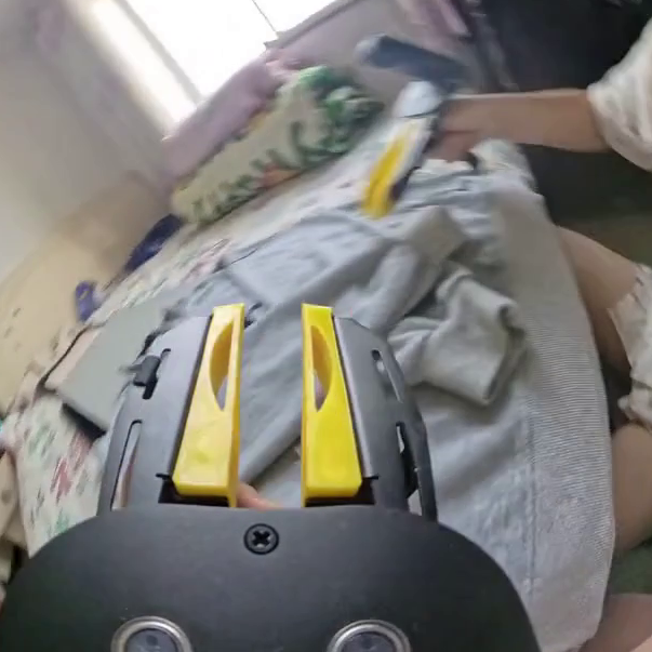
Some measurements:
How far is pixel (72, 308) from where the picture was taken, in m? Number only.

2.041

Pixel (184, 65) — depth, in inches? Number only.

72.1

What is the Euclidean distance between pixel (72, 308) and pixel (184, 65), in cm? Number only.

241.6

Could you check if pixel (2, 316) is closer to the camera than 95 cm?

nope

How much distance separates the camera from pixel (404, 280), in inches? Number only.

14.8

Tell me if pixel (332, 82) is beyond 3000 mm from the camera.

nope

